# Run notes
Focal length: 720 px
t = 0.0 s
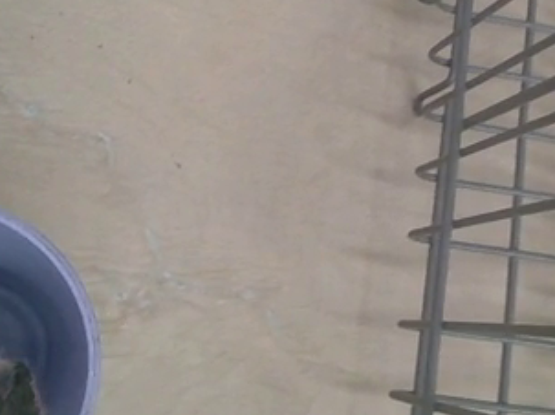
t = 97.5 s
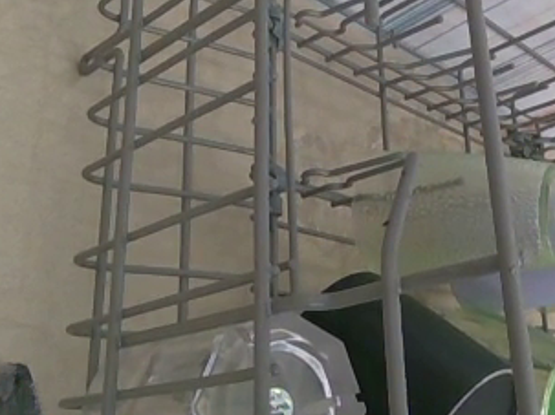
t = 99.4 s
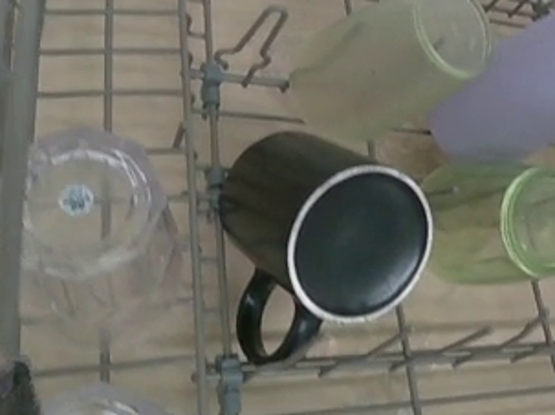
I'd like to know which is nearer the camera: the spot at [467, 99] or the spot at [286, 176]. the spot at [286, 176]
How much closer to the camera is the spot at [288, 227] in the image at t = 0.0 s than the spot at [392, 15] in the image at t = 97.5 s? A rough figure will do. 27 centimetres
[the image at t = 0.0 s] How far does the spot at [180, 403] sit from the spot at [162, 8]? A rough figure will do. 18 centimetres
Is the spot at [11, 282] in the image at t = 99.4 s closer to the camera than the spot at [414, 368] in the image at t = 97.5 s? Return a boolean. true
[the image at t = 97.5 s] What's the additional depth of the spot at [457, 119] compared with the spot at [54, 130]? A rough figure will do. 28 centimetres
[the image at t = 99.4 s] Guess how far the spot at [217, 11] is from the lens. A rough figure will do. 53 centimetres
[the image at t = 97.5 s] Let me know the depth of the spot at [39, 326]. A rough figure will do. 34 centimetres
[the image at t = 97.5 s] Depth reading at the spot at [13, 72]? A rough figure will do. 36 centimetres
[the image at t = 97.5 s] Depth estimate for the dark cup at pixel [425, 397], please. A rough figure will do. 32 centimetres
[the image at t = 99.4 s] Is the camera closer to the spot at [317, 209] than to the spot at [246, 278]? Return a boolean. true
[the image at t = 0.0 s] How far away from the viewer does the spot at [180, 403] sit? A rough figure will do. 32 centimetres
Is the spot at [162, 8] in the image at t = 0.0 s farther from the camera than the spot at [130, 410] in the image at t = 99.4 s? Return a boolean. true
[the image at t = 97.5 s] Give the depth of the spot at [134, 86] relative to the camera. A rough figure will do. 32 centimetres
